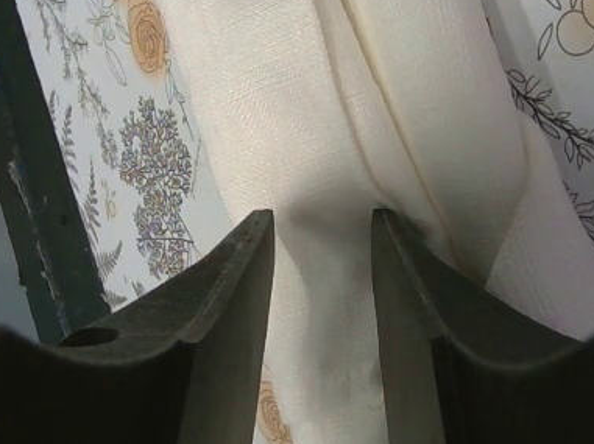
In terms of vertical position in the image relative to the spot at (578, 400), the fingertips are further up.
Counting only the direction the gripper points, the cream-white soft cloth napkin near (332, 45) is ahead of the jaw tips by 3.0 centimeters.
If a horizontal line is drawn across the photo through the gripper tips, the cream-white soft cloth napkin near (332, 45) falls above it.
